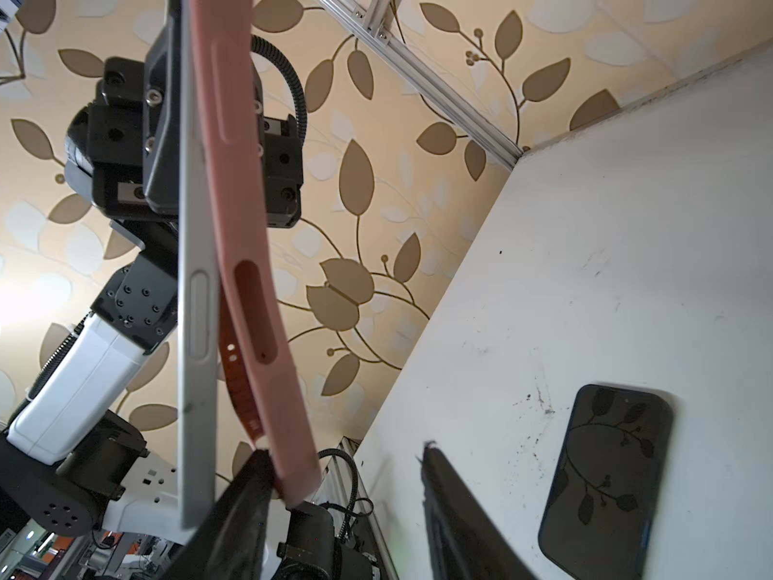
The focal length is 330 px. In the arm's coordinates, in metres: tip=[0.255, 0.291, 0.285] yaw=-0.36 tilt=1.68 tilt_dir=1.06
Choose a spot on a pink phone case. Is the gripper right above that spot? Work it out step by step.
Pink phone case: pixel (287, 431)
Where the gripper would land: (341, 468)
Gap right in the image ≈ 0.005 m, ignoring height (the point only appears left of the landing spot because of the viewpoint)
Gap up in the image ≈ -0.005 m, ignoring height (the point only appears above the landing spot because of the viewpoint)
Image right, in the arm's axes = (cos(yaw), sin(yaw)) = (cos(-0.36), sin(-0.36)) = (0.936, -0.352)
Image up, in the arm's axes = (-sin(yaw), cos(yaw)) = (0.352, 0.936)
Move = gap right × image right + gap up × image up = 0.005 × (0.936, -0.352) + (-0.005) × (0.352, 0.936) = (0.003, -0.006) m
Goal = tip + move = (0.255, 0.291) + (0.003, -0.006) = (0.258, 0.285) m
Length of the move = √(0.003² + (-0.006)²) = 0.007 m
Lined up (within 0.02 m)? 0.007 < 0.02, so yes
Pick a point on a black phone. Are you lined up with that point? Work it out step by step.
Black phone: pixel (596, 522)
Where the gripper would land: (341, 468)
Gap right in the image ≈ -0.022 m, ignoring height (the point only appears right of the landing spot because of the viewpoint)
Gap up in the image ≈ 0.121 m, ignoring height (the point only appears below the landing spot because of the viewpoint)
Image right, in the arm's axes = (cos(yaw), sin(yaw)) = (cos(-0.36), sin(-0.36)) = (0.936, -0.352)
Image up, in the arm's axes = (-sin(yaw), cos(yaw)) = (0.352, 0.936)
Move = gap right × image right + gap up × image up = -0.022 × (0.936, -0.352) + 0.121 × (0.352, 0.936) = (0.022, 0.121) m
Goal = tip + move = (0.255, 0.291) + (0.022, 0.121) = (0.277, 0.412) m
Length of the move = √(0.022² + 0.121²) = 0.123 m
Lined up (within 0.02 m)? 0.123 ≥ 0.02, so no
